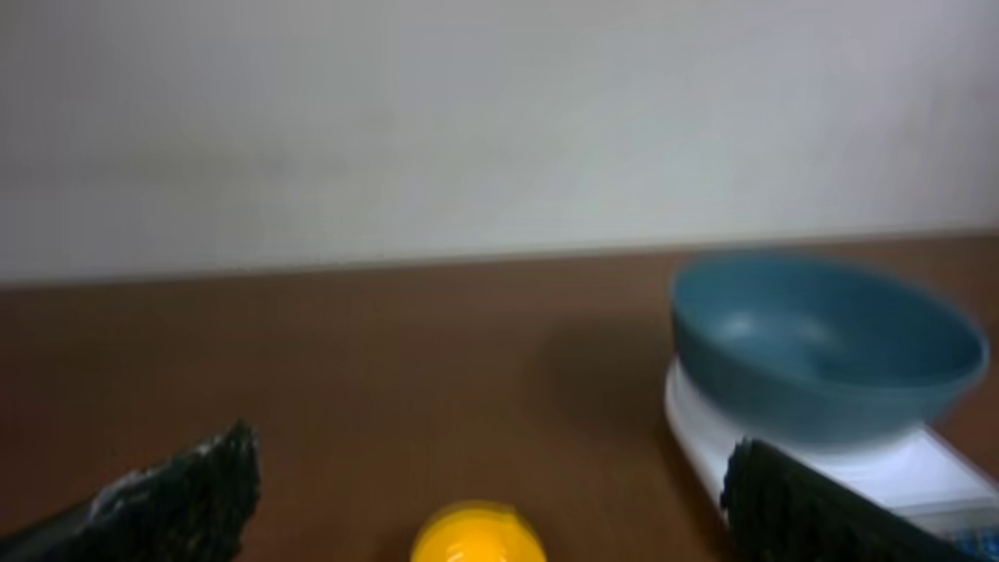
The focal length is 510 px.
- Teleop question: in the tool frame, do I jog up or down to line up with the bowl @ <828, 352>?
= down
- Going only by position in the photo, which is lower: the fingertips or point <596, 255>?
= the fingertips
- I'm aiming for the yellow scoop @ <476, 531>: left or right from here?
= left
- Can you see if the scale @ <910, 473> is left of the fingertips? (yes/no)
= no
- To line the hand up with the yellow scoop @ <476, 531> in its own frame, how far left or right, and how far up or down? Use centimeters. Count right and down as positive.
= (-1.1, 15.4)
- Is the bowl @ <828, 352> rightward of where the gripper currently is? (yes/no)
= yes
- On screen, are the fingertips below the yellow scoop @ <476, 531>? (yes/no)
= no
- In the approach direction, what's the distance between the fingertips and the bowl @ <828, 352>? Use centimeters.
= 23.9
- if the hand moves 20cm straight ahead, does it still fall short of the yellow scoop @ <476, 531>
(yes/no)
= no
